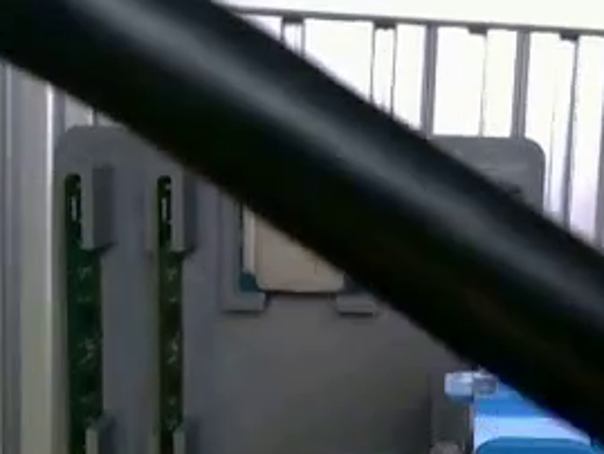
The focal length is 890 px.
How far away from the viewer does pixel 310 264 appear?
1.216ft

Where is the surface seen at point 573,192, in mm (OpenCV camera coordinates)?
(119, -15, 376)

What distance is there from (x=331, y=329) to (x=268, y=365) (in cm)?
3.1

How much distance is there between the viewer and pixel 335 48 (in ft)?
1.260

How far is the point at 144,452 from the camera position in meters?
0.397

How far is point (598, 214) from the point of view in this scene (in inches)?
14.78

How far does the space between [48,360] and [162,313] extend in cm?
7.2

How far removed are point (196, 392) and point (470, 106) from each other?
0.171 m

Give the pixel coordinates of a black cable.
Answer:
[418, 252]

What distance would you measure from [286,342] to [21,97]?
154 millimetres

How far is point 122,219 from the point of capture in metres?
0.391

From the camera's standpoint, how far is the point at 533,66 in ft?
1.227

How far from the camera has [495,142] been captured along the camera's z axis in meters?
0.371

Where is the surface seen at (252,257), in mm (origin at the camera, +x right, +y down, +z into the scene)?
(-19, 13, 373)

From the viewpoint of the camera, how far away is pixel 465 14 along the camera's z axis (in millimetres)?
375
